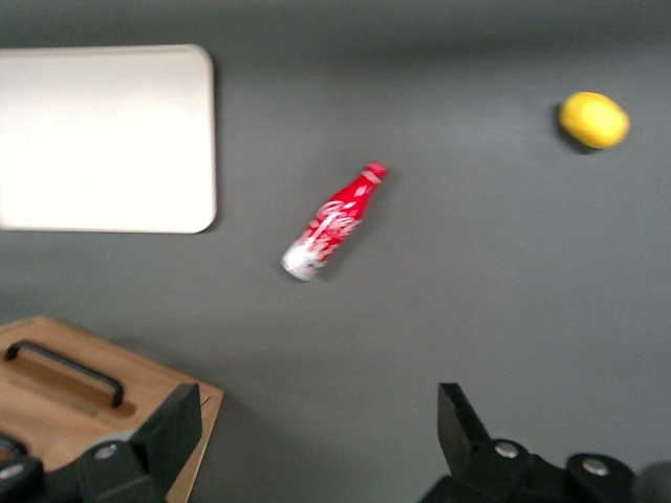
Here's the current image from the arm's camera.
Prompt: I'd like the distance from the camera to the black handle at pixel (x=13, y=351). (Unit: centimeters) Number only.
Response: 54.4

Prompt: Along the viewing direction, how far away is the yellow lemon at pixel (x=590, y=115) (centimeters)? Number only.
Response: 49.4

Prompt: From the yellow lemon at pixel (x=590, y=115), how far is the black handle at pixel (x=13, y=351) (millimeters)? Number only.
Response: 814

